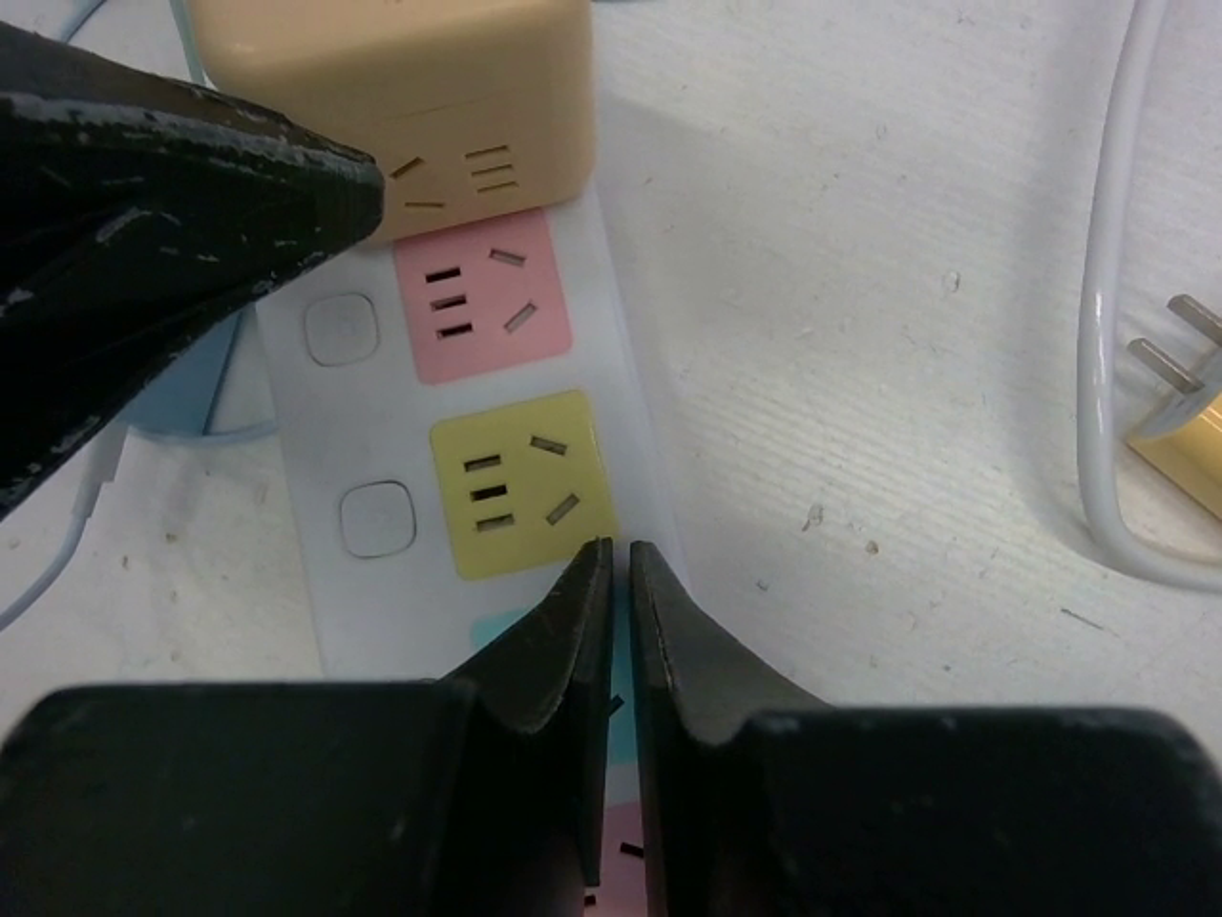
Suppose a sheet of paper hides the photo's right half. Would most of the strip be hidden? -> no
Poking the strip so it moves toward the image's vertical centre line: left or right side? -> left
